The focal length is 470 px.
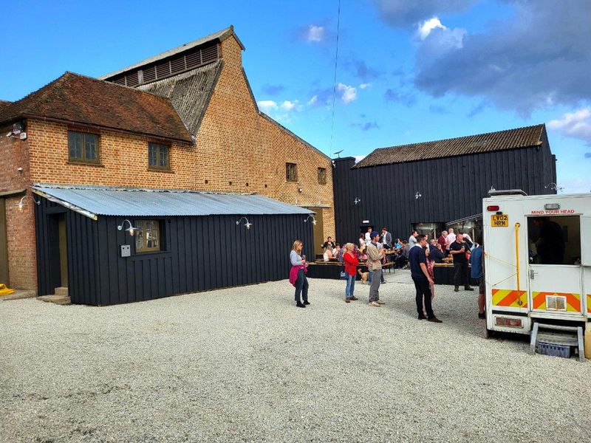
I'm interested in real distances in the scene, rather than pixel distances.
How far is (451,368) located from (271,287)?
31.4 feet

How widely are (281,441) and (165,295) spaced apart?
33.2 feet

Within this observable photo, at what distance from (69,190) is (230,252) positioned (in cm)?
534

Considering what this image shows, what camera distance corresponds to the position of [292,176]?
24.0 m

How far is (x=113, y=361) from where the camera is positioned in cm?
698

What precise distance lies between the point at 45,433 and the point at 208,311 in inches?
257

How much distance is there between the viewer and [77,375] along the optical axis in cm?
635

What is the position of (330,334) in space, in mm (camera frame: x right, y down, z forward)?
(640, 2055, 8492)

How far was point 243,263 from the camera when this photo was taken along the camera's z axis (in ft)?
53.5

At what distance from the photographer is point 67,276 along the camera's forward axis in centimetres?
1332

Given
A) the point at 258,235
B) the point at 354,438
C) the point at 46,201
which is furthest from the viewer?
the point at 258,235

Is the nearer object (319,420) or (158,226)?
(319,420)

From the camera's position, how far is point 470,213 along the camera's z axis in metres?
22.7

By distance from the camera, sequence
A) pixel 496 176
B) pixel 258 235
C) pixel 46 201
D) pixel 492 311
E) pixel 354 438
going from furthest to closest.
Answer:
pixel 496 176
pixel 258 235
pixel 46 201
pixel 492 311
pixel 354 438

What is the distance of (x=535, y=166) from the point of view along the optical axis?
2114 centimetres

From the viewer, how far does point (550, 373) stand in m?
6.18

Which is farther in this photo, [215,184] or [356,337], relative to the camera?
[215,184]

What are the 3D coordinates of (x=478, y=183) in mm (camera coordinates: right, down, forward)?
(8837, -1839, 22500)

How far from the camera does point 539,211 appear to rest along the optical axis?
24.2ft

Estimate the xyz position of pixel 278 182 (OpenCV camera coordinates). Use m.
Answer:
(-0.81, -1.89, 22.66)

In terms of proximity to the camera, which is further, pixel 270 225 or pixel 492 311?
pixel 270 225

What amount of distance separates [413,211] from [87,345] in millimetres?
19201

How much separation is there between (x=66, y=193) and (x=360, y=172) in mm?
16433
